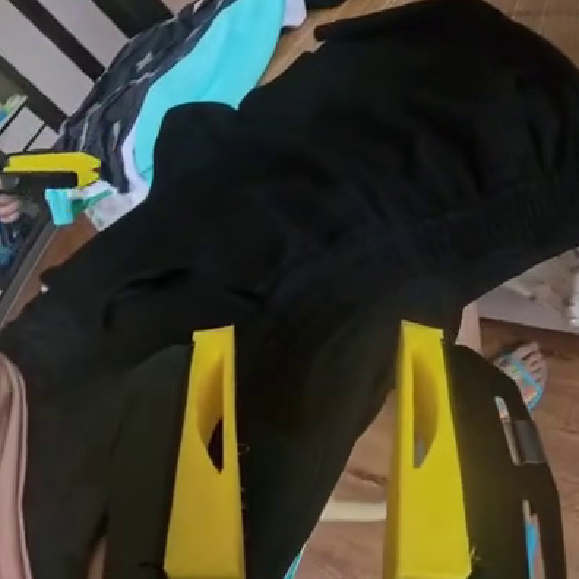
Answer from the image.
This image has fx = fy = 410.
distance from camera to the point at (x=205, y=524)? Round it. Approx. 6cm.
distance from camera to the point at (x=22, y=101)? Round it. Approx. 298cm.
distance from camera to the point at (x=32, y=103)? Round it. Approx. 303cm.
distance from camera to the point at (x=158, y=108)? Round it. Approx. 75cm.
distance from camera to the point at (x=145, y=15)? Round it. Approx. 336cm.
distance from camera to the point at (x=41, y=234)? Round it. Approx. 327cm.
